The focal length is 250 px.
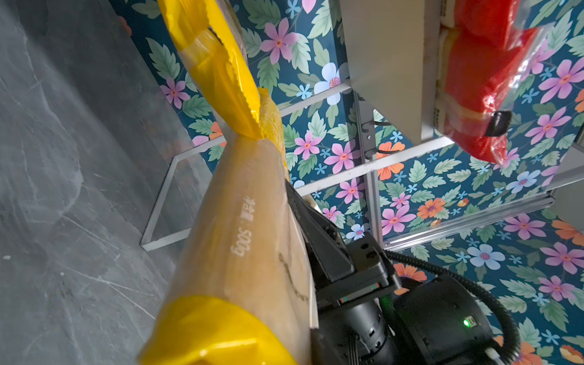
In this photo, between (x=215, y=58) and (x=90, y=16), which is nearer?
(x=215, y=58)

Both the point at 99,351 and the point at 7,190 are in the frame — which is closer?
the point at 7,190

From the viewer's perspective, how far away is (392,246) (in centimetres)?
94.0

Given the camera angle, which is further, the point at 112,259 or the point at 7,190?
the point at 112,259

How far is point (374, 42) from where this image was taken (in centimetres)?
29.8

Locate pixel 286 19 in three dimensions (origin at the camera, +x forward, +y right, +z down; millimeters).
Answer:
(506, -15, -292)

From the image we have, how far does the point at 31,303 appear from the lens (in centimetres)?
14.8

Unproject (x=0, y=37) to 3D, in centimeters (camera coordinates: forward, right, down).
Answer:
(19.2, -25.4, -11.9)

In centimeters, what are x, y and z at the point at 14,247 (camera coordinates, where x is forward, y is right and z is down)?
(15.0, -19.8, 4.3)

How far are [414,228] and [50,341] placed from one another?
0.992m

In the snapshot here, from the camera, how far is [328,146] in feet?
2.259

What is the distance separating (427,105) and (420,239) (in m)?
0.811

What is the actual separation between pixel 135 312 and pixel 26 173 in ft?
0.519

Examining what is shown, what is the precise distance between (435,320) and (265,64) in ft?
1.642

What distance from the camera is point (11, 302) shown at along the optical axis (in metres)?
0.137

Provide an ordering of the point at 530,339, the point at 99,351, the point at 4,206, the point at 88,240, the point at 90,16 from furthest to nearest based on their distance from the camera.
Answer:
1. the point at 530,339
2. the point at 90,16
3. the point at 88,240
4. the point at 99,351
5. the point at 4,206

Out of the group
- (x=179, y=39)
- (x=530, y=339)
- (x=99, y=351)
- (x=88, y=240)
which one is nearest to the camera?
(x=179, y=39)

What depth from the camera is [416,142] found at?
0.883ft

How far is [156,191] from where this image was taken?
0.347m

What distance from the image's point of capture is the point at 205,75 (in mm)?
131

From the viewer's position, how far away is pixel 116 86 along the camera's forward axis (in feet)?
1.103

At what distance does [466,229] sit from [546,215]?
22.2 centimetres

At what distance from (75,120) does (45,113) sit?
3.2 cm
